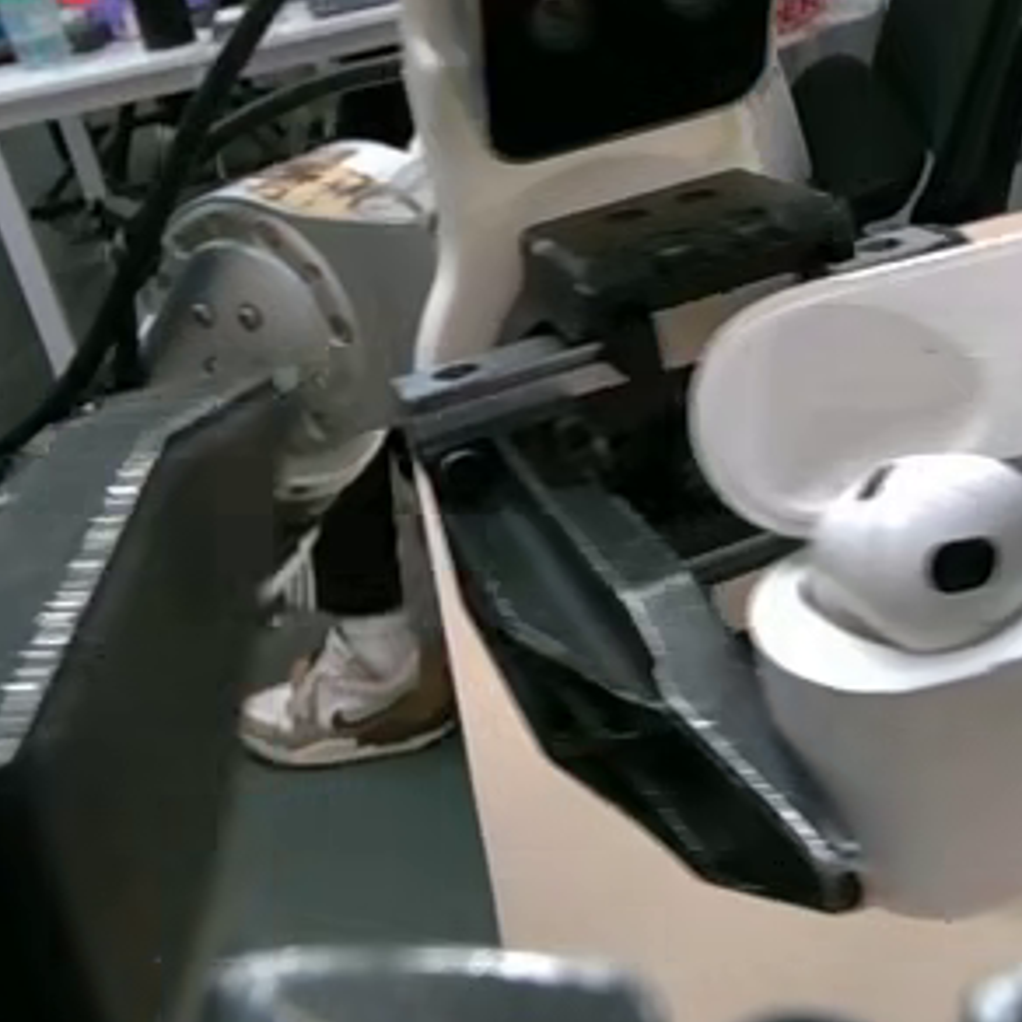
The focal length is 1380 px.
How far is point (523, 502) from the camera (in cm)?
15.5
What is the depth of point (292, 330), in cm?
26.5
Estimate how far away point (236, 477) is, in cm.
9.0
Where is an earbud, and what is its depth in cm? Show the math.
Location: (932, 547)
Opposite edges: (927, 456), (927, 652)
Size in pixels = 652 − 456 = 196 px
True size ≈ 1.4 cm
Distance from the camera = focal length × true size ÷ size in pixels = 1380 × 1.4 ÷ 196 = 9.9 cm
